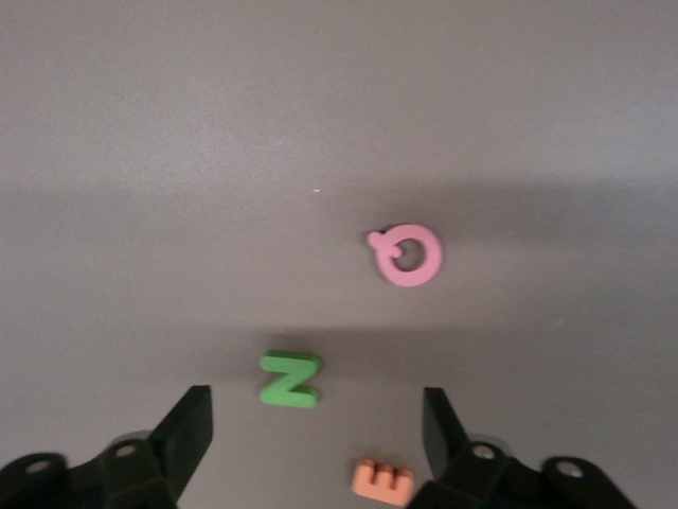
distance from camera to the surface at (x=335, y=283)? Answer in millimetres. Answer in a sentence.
The camera sees the surface at (x=335, y=283) at a depth of 226 millimetres.
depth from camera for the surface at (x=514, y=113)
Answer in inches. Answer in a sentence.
The surface at (x=514, y=113) is at a depth of 8.0 inches.
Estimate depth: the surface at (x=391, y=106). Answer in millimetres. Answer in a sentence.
The range from the camera to the surface at (x=391, y=106) is 207 millimetres.
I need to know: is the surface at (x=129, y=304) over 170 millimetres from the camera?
yes
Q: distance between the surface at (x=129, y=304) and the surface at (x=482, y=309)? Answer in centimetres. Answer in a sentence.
The straight-line distance between the surface at (x=129, y=304) and the surface at (x=482, y=309) is 20.1 centimetres.
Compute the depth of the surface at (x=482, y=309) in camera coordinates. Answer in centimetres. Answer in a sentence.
The camera sees the surface at (x=482, y=309) at a depth of 22.2 centimetres.
